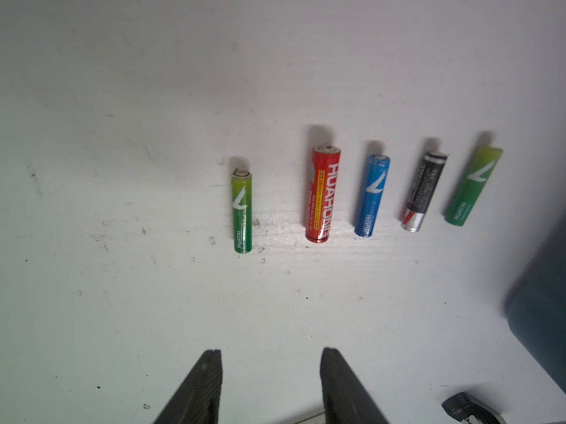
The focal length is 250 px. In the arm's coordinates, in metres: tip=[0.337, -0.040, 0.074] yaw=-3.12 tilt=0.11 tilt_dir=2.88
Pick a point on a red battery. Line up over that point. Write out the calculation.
Red battery: at (325, 154)
Going straight down, the gripper lands at: (263, 253)
Error right in the image ≈ 0.029 m
Error up in the image ≈ 0.059 m
Image right, in the arm's axes = (cos(yaw), sin(yaw)) = (cos(-3.12), sin(-3.12)) = (-1.000, -0.022)
Image up, in the arm's axes = (-sin(yaw), cos(yaw)) = (0.022, -1.000)
Move = error right × image right + error up × image up = 0.029 × (-1.000, -0.022) + 0.059 × (0.022, -1.000) = (-0.028, -0.060) m
Target = tip + move = (0.337, -0.040) + (-0.028, -0.060) = (0.309, -0.100) m
Distance to move = √((-0.028)² + (-0.060)²) = 0.066 m
Lined up before moving (within 0.02 m)? 0.066 ≥ 0.02, so no
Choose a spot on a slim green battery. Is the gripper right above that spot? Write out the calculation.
Slim green battery: at (486, 155)
Going straight down, the gripper lands at: (263, 253)
Error right in the image ≈ 0.117 m
Error up in the image ≈ 0.054 m
Image right, in the arm's axes = (cos(yaw), sin(yaw)) = (cos(-3.12), sin(-3.12)) = (-1.000, -0.022)
Image up, in the arm's axes = (-sin(yaw), cos(yaw)) = (0.022, -1.000)
Move = error right × image right + error up × image up = 0.117 × (-1.000, -0.022) + 0.054 × (0.022, -1.000) = (-0.116, -0.057) m
Target = tip + move = (0.337, -0.040) + (-0.116, -0.057) = (0.221, -0.097) m
Distance to move = √((-0.116)² + (-0.057)²) = 0.129 m
Lined up (within 0.02 m)? 0.129 ≥ 0.02, so no
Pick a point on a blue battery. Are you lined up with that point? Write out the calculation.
Blue battery: at (378, 166)
Going straight down, the gripper lands at: (263, 253)
Error right in the image ≈ 0.058 m
Error up in the image ≈ 0.052 m
Image right, in the arm's axes = (cos(yaw), sin(yaw)) = (cos(-3.12), sin(-3.12)) = (-1.000, -0.022)
Image up, in the arm's axes = (-sin(yaw), cos(yaw)) = (0.022, -1.000)
Move = error right × image right + error up × image up = 0.058 × (-1.000, -0.022) + 0.052 × (0.022, -1.000) = (-0.057, -0.053) m
Target = tip + move = (0.337, -0.040) + (-0.057, -0.053) = (0.280, -0.093) m
Distance to move = √((-0.057)² + (-0.053)²) = 0.078 m
Lined up (within 0.02 m)? 0.078 ≥ 0.02, so no
